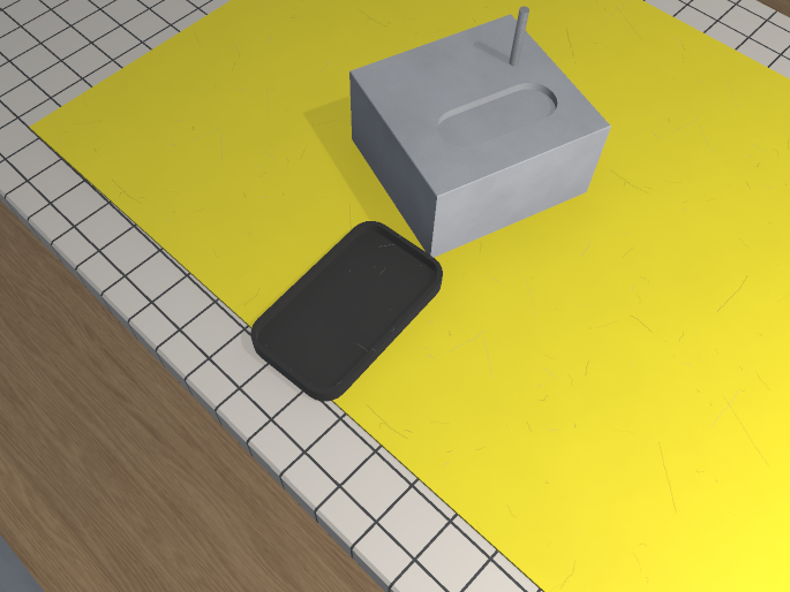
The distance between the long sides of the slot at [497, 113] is 32 mm.
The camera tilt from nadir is 31°.
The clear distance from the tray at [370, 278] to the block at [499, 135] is 4 mm.
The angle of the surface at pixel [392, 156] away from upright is 0°.
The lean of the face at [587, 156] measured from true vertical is 0°.
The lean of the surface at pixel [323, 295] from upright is 90°.
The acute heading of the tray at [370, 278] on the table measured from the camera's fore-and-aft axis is 37°.
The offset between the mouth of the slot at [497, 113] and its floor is 6 mm.
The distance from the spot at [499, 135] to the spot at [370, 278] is 118 mm.
